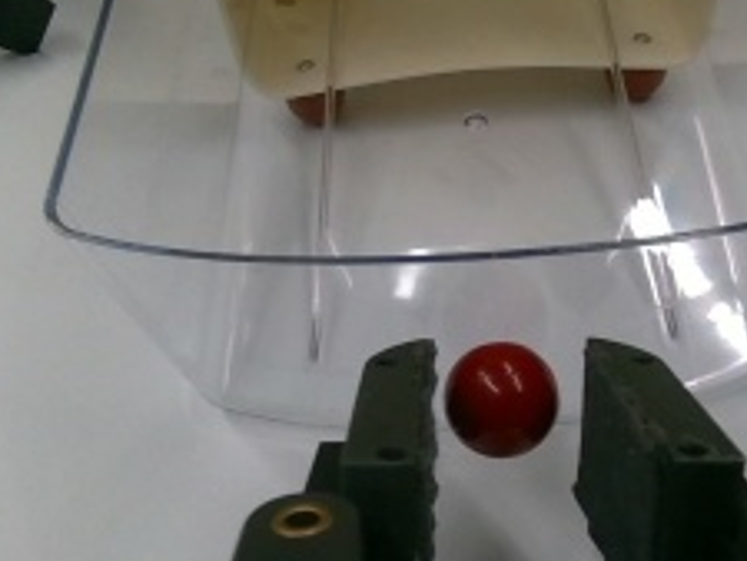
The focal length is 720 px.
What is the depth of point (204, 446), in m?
0.145
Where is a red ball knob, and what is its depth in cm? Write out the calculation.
Pixel: (502, 396)
Edges: (446, 400), (559, 400)
Span in pixels = 559 - 446 = 113 px
Physical span ≈ 1.4 cm
Depth = focal length × physical span / span in pixels = 720 × 1.4 / 113 = 8.9 cm
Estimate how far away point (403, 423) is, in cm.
7.9
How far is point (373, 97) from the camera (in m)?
0.223
